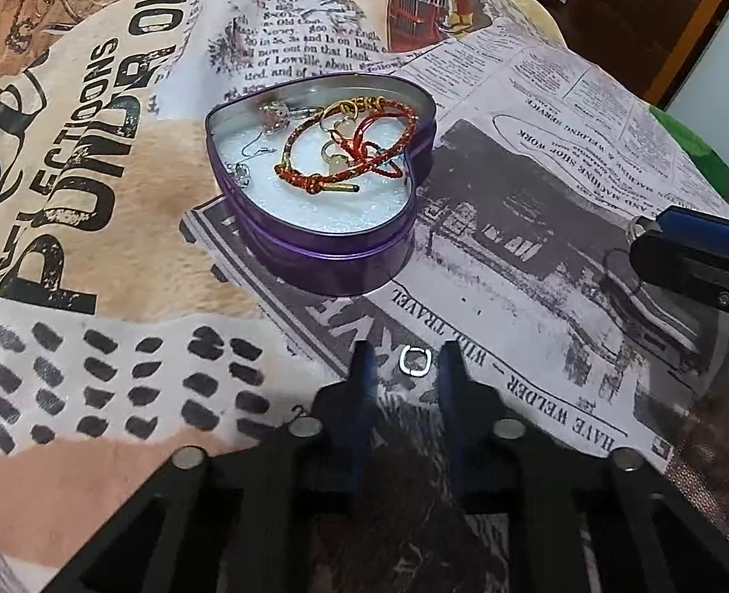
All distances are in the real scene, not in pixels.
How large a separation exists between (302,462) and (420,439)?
51 mm

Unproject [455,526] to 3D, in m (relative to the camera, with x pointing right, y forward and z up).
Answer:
(0.024, 0.098, -0.068)

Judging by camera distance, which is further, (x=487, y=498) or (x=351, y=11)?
(x=351, y=11)

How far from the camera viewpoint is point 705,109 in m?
0.695

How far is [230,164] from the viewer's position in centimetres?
14.3

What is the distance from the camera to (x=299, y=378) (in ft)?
0.409

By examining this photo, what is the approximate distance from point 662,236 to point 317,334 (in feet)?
0.405

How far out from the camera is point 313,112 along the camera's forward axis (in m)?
0.165

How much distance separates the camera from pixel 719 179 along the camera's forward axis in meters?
0.196

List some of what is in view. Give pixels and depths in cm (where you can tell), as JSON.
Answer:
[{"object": "purple heart-shaped tin", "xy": [339, 266], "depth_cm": 12.9}, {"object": "small squarish silver ring", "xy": [413, 360]}]

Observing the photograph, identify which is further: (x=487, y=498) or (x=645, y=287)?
(x=645, y=287)

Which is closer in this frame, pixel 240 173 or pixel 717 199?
pixel 240 173

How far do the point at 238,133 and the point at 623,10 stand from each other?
2.004 metres

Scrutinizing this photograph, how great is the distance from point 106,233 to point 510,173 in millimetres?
180

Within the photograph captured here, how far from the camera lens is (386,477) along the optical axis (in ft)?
0.350

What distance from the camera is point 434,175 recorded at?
0.569 ft

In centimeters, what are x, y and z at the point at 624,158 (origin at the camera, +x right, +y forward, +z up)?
(15.6, 18.6, 8.1)

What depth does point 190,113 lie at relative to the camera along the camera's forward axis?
17.0cm
